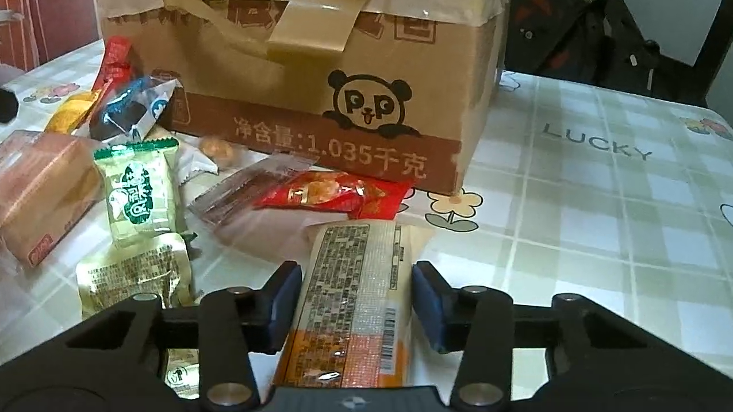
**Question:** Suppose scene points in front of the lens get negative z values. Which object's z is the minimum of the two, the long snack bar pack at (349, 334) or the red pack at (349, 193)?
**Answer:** the red pack

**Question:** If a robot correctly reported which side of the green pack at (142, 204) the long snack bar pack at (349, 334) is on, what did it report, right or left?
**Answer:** right

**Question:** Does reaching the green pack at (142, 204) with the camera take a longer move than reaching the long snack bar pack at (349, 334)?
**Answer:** yes

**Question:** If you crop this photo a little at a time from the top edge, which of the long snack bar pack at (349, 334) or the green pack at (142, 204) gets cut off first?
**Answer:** the green pack

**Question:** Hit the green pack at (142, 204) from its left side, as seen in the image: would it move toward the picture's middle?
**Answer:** yes

